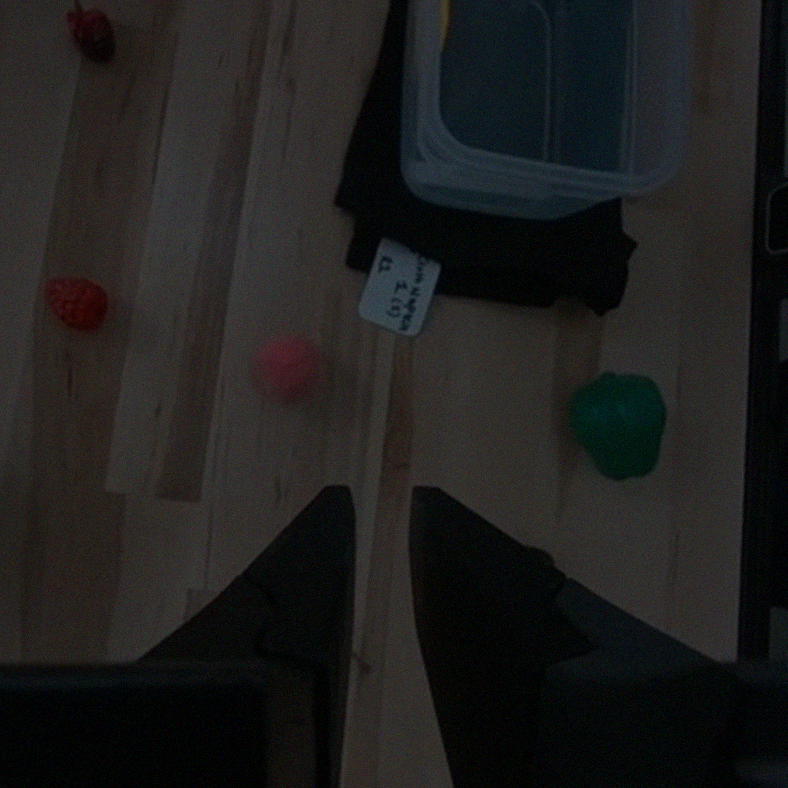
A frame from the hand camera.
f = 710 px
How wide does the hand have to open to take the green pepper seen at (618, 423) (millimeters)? 46
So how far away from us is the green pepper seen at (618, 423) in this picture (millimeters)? 357
